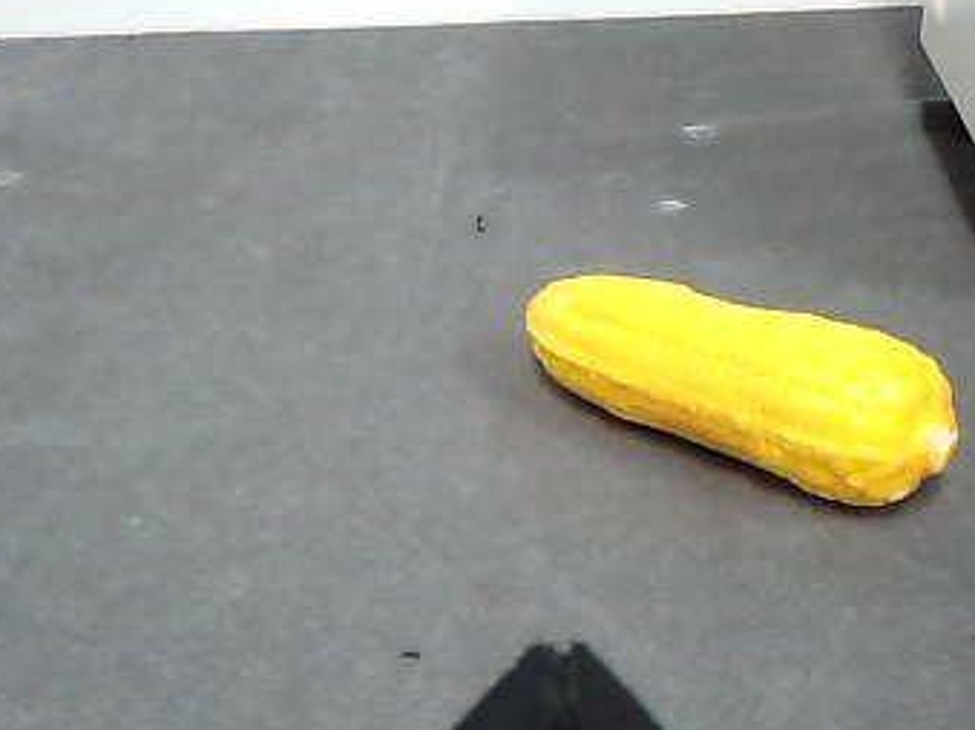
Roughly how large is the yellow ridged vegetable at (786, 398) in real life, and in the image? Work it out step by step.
Real size ~ 12.9 cm
Edges: (528, 334), (958, 441)
Size in pixels = sqrt((958 - 528)**2 + (441 - 334)**2) = 443 px
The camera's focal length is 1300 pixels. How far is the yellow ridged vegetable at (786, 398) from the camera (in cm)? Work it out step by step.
Distance = focal length * real size / size in pixels = 1300 * 12.9 / 443 = 37.9 cm
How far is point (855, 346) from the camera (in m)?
0.34
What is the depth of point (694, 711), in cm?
29.2
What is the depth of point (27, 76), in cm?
70.4
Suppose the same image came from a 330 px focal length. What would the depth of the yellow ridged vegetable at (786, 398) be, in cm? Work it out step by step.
Distance = focal length * real size / size in pixels = 330 * 12.9 / 443 = 9.6 cm
